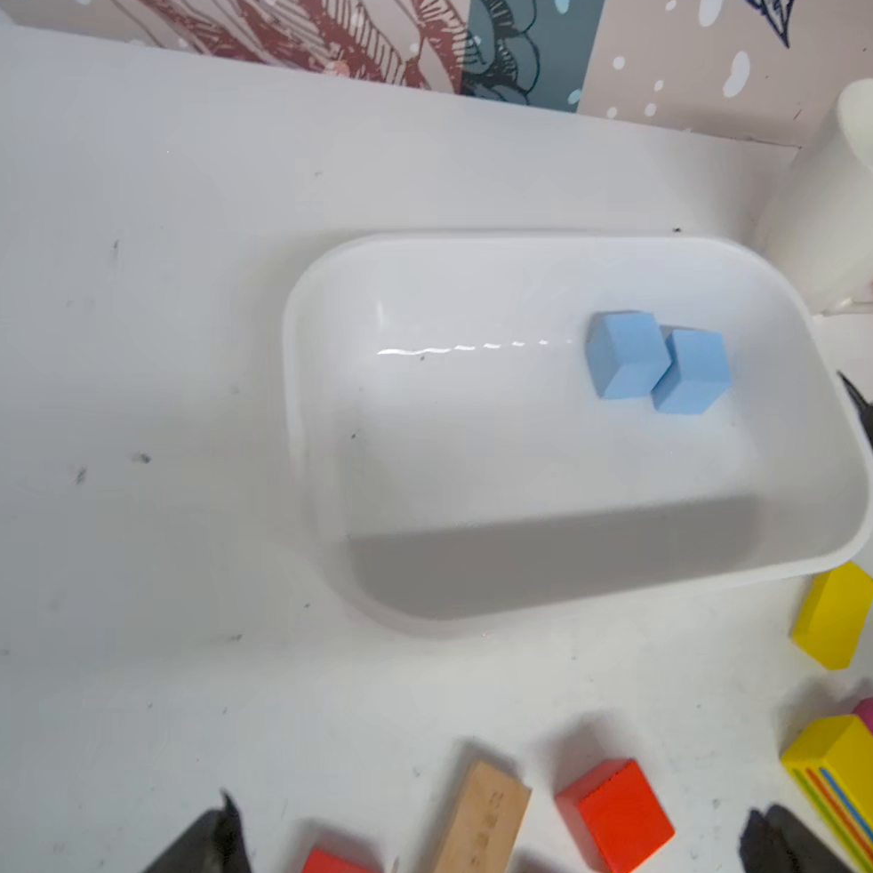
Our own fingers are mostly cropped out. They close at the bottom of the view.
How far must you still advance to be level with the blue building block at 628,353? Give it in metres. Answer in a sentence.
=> The along-axis distance from the fingertips to the blue building block at 628,353 works out to 0.238 m.
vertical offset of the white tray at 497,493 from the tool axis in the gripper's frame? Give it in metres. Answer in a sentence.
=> The gripper's vertical error to the white tray at 497,493, expressed in its own frame, is 0.043 m down.
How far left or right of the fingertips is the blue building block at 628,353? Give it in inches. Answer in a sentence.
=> The horizontal offset in the image from the tool tip to the blue building block at 628,353 is 2.7 in right.
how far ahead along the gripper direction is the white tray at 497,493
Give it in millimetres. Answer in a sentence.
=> Projected onto the approach axis, the distance from the fingertips to the white tray at 497,493 comes to 198 mm.
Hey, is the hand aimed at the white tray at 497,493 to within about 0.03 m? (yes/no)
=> No.
